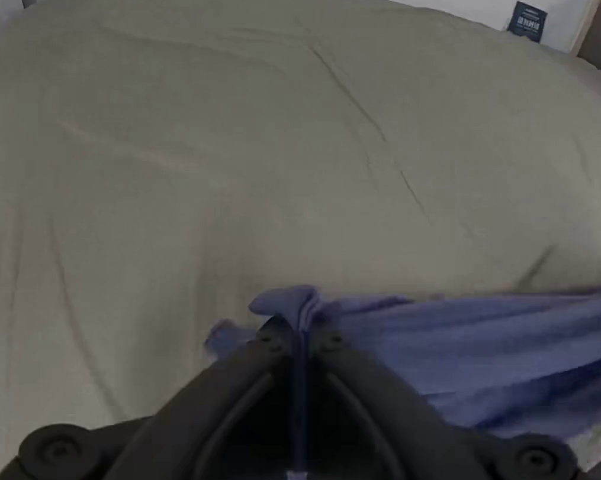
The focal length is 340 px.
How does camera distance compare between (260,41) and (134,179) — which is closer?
(134,179)

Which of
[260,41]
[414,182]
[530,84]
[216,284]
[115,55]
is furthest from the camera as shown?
[530,84]

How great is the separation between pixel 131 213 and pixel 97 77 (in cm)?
27.3

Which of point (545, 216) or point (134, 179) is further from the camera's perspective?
point (545, 216)

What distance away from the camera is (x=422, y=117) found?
41.6cm

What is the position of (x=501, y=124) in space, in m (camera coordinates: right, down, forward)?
(0.320, -0.171, 0.445)

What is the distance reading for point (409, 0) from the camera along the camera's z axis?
0.894m

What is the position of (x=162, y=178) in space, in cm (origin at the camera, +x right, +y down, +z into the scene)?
(-13.2, -5.5, 30.0)

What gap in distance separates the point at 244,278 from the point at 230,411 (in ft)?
0.612

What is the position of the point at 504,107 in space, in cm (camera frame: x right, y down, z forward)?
(35.8, -21.7, 48.3)

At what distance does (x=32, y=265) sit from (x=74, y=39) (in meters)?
0.495

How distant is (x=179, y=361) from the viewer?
21.5 cm

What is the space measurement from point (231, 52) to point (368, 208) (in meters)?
0.348

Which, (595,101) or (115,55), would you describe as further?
(595,101)

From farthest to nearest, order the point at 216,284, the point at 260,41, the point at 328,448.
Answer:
the point at 260,41, the point at 216,284, the point at 328,448

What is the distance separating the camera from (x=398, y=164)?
1.154 feet

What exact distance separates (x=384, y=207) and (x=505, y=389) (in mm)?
193

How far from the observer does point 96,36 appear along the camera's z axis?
47.0 centimetres

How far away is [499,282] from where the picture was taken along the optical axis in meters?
0.280

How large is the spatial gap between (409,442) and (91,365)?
8.86 inches

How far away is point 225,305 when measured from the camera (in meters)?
0.242

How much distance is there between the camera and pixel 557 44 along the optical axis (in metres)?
0.984

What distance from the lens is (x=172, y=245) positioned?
0.863ft
